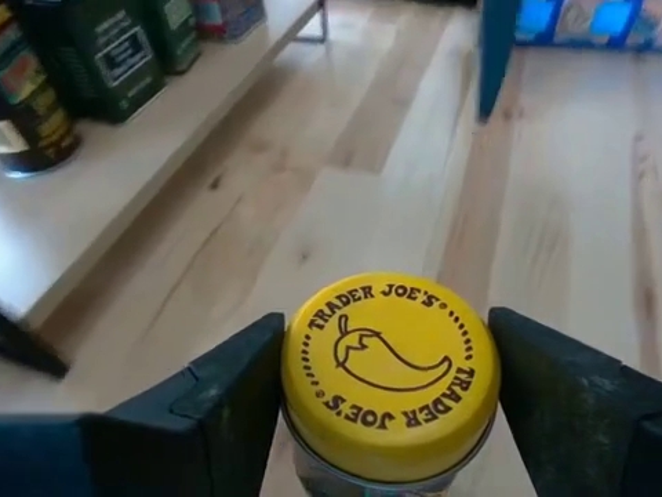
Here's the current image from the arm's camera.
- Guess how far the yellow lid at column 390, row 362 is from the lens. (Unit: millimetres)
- around 87 millimetres
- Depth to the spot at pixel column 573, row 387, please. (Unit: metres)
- around 0.069 metres
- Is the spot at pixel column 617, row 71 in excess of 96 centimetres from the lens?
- nope
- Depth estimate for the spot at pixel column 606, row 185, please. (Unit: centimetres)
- around 30.4 centimetres
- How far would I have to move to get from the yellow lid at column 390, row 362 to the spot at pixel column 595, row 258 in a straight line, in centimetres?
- around 23.0 centimetres
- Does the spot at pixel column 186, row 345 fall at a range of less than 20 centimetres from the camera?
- nope
